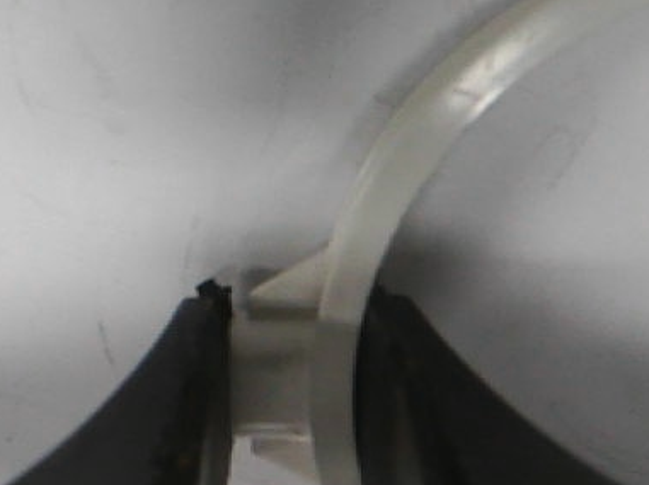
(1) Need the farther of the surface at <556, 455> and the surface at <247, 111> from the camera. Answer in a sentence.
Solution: The surface at <247, 111> is farther.
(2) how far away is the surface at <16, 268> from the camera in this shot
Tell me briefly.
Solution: Roughly 5.2 inches from the viewpoint.
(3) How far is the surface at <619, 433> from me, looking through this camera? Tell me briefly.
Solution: Maybe 5.3 inches.
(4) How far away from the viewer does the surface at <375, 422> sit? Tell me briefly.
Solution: Somewhere near 4.4 inches.
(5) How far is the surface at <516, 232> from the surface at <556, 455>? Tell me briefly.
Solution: About 2.0 inches.
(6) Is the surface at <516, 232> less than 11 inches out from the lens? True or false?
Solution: True.
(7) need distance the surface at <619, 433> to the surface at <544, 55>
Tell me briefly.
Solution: About 2.4 inches.
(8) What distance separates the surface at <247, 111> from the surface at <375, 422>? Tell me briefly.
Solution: Just about 1.9 inches.
